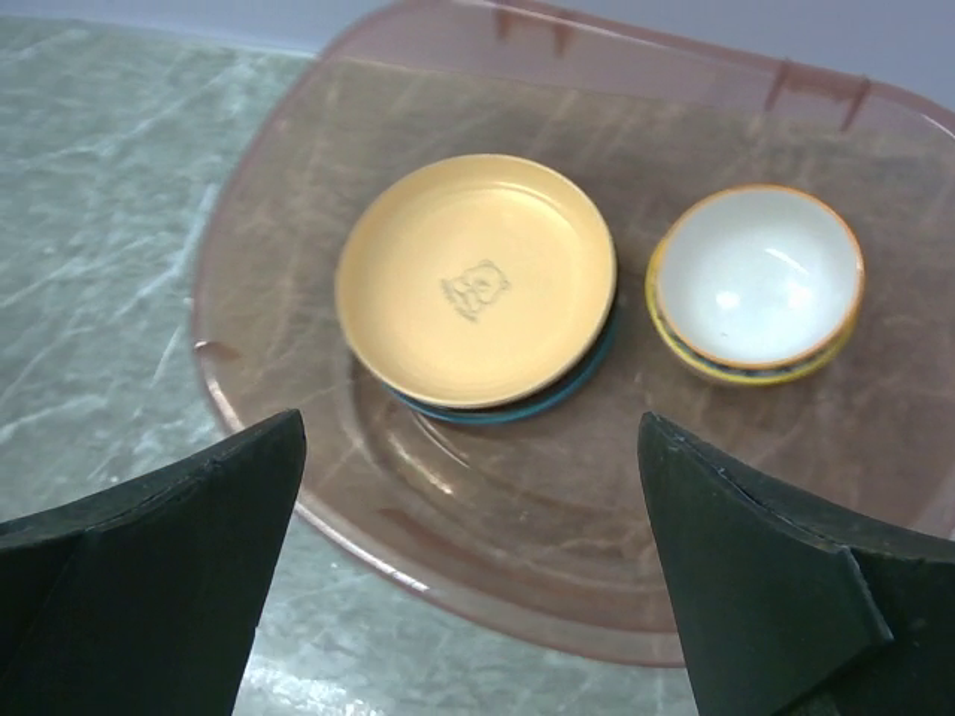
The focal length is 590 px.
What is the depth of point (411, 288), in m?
0.44
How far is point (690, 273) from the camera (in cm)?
36.7
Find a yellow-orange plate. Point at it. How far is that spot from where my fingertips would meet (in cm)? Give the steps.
Where the fingertips would meet: at (467, 428), depth: about 14.9 cm
Yellow-orange plate: at (475, 279), depth: about 43.8 cm
Ahead = object depth - fingertip depth = 43.8 - 14.9 = 28.9 cm
Right of the fingertips: about -0.5 cm
Down from the fingertips: about -7.5 cm
Straight-line distance = sqrt(ahead^2 + right^2 + down^2) = sqrt(28.9^2 + (-0.5)^2 + (-7.5)^2) = 29.9 cm
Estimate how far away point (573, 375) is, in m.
0.41
